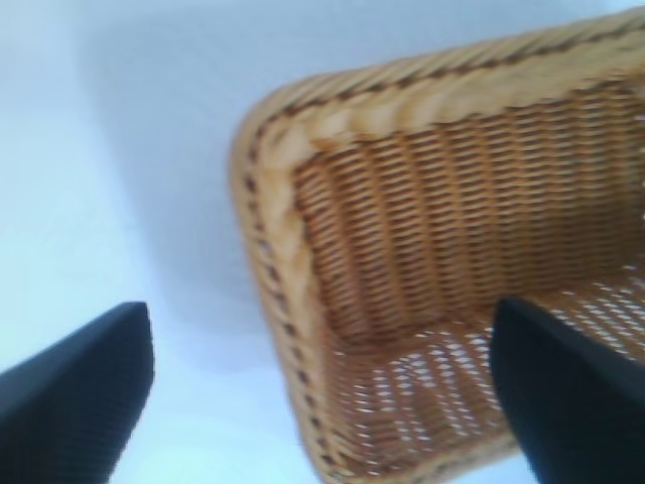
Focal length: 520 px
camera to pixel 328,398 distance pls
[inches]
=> Approximately 9.6in.
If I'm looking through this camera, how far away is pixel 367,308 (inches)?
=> Approximately 12.3in.
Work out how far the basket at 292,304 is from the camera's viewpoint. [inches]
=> Approximately 8.4in.
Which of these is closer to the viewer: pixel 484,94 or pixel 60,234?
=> Pixel 484,94.
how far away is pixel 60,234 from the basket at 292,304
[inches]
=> Approximately 5.3in.
